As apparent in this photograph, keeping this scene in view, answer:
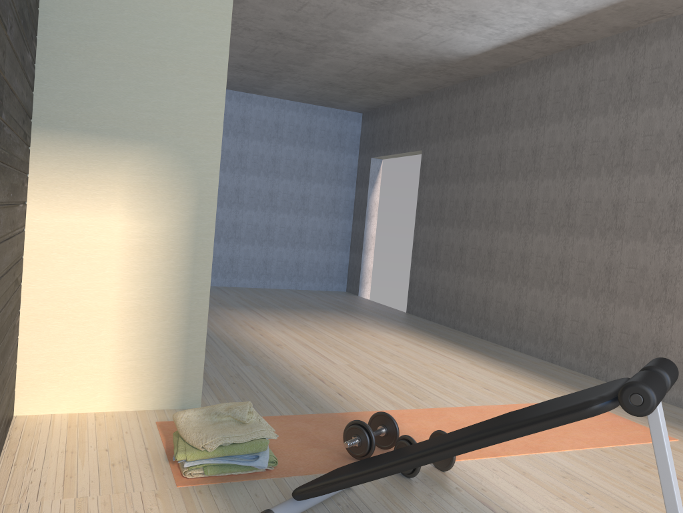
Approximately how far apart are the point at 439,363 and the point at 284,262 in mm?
4415

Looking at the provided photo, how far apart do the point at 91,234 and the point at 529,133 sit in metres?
4.21

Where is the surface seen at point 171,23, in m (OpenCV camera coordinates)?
(-0.84, -1.15, 2.94)

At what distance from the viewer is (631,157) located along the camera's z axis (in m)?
4.57

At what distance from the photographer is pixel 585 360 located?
4.85 metres

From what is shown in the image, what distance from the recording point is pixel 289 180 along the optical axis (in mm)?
8738

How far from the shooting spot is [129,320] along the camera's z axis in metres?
2.98

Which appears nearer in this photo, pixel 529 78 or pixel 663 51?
pixel 663 51

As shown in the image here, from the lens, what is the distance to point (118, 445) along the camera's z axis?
2568 millimetres

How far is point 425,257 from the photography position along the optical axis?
720 centimetres

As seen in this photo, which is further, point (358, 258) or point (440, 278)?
point (358, 258)

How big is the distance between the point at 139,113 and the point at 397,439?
1.97 m

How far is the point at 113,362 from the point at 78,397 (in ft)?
0.74

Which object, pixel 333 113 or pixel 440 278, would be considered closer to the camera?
pixel 440 278

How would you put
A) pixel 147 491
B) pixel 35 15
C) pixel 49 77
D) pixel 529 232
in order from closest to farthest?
pixel 147 491 → pixel 35 15 → pixel 49 77 → pixel 529 232

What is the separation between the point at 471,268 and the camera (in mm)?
6331

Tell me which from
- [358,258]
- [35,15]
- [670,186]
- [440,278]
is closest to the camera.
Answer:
[35,15]

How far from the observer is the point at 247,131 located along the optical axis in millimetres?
8422

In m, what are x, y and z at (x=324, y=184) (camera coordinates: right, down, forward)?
(-0.26, -1.10, 8.96)

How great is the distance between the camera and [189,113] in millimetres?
3006

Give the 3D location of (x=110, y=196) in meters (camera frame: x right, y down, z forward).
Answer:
(-1.13, -0.29, 2.89)

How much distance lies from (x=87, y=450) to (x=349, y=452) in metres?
1.12

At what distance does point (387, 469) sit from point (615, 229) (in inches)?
142
